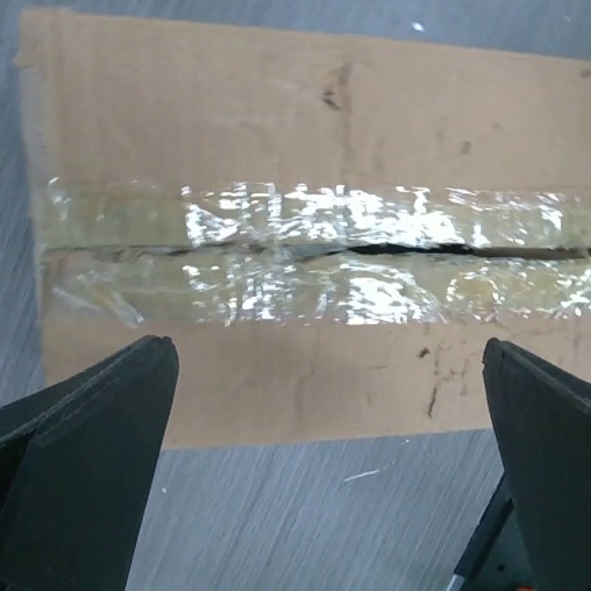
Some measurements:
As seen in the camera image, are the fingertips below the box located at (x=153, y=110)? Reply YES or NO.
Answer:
YES.
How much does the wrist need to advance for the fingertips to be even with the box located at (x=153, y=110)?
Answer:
8.8 centimetres in the pointing direction.
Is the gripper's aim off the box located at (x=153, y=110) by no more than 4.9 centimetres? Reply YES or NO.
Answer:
NO
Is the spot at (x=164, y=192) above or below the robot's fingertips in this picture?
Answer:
In the picture, the spot at (x=164, y=192) is above the robot's fingertips.
